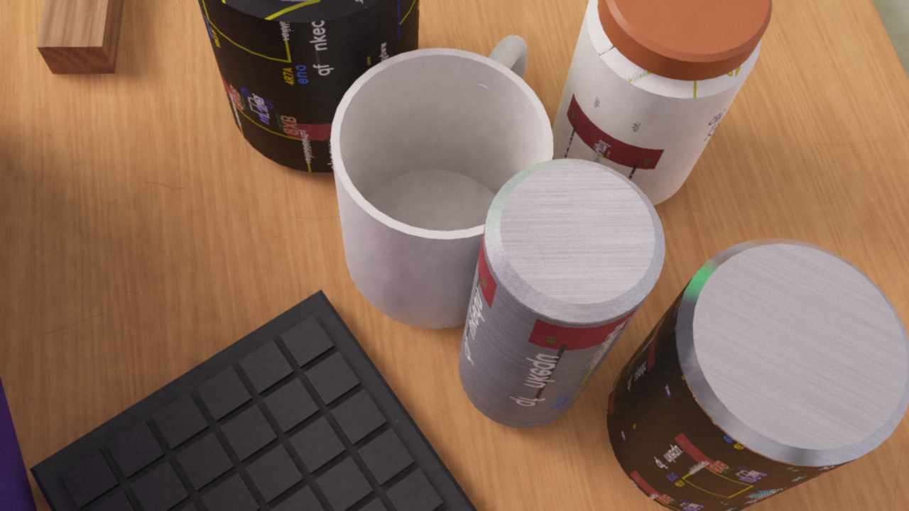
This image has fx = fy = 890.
**For this image, determine the depth of the spot at (641, 44). Answer in a sentence.**
The estimated depth of the spot at (641, 44) from the camera is 31.3 cm.

**Need to know how much deeper the spot at (480, 38) is than the can at (759, 379). Answer in a sentence.**
Measured from the camera, the spot at (480, 38) sits behind the can at (759, 379) by 18.2 cm.

**Assess if the spot at (323, 394) is at a larger distance from the camera than the mug at (430, 172).**
No.

**Which of these two is further from the camera: the spot at (832, 180), the spot at (723, 16)? Answer in a sentence.**
Of the spot at (832, 180) and the spot at (723, 16), the more distant from the viewpoint is the spot at (832, 180).

